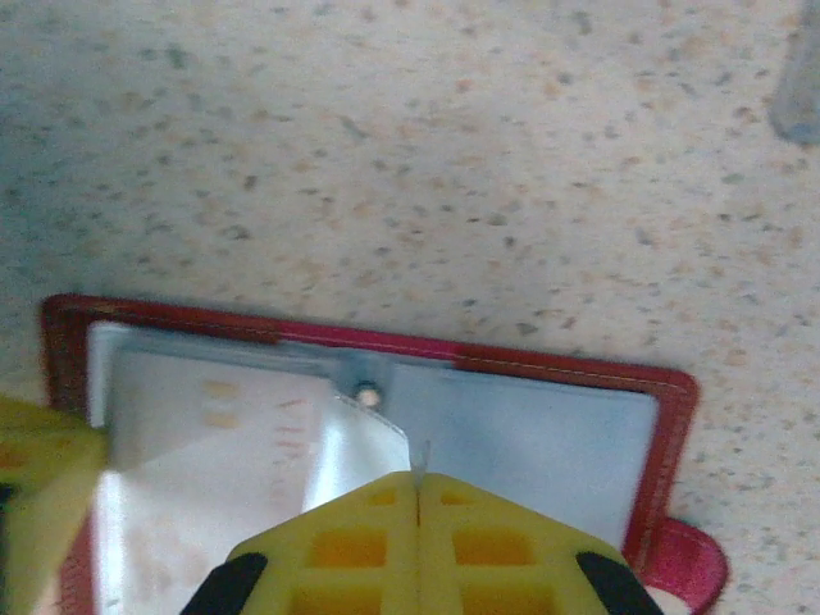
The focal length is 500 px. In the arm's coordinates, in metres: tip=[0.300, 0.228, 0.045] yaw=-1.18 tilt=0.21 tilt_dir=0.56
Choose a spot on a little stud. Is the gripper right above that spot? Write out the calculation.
Little stud: pixel (369, 395)
Going straight down, the gripper lands at: (422, 429)
Gap right in the picture ≈ -0.012 m
Gap up in the picture ≈ 0.008 m
Picture right, in the arm's axes = (cos(yaw), sin(yaw)) = (cos(-1.18), sin(-1.18)) = (0.381, -0.925)
Picture up, in the arm's axes = (-sin(yaw), cos(yaw)) = (0.925, 0.381)
Move = gap right * picture right + gap up * picture up = -0.012 * (0.381, -0.925) + 0.008 * (0.925, 0.381) = (0.003, 0.014) m
Target = tip + move = (0.300, 0.228) + (0.003, 0.014) = (0.303, 0.242) m
Distance to move = sqrt(0.003^2 + 0.014^2) = 0.014 m
Lined up (within 0.02 m)? 0.014 < 0.02, so yes
